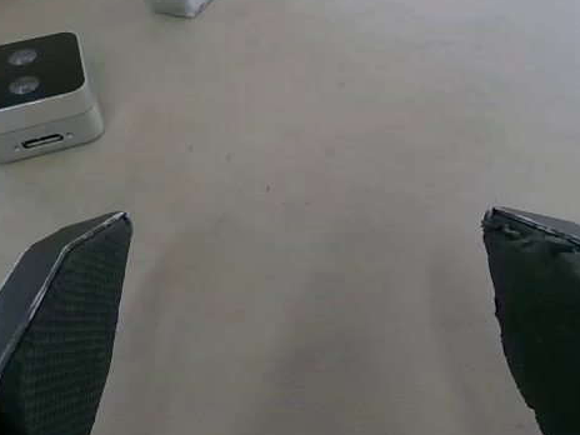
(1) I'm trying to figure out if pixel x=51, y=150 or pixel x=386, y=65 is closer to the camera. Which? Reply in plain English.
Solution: Weighing pixel x=51, y=150 against pixel x=386, y=65 for camera distance, the nearer is pixel x=51, y=150.
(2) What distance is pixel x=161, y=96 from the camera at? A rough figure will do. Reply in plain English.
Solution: As far as I can tell, pixel x=161, y=96 is 19 centimetres from the camera.
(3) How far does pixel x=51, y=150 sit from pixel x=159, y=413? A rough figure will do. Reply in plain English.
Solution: Measured point to point, pixel x=159, y=413 and pixel x=51, y=150 are 11 centimetres apart.
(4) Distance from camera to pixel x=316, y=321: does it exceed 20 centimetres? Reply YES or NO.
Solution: NO
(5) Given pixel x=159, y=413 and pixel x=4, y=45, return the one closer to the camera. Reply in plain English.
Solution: In the depth comparison of pixel x=159, y=413 and pixel x=4, y=45, the closer one is pixel x=159, y=413.
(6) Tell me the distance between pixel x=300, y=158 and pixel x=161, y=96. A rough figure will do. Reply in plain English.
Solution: The segment joining pixel x=300, y=158 and pixel x=161, y=96 has a length of 6 centimetres.
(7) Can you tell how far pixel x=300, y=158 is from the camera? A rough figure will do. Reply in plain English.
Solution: Relative to the camera, pixel x=300, y=158 sits at a depth of 16 centimetres.
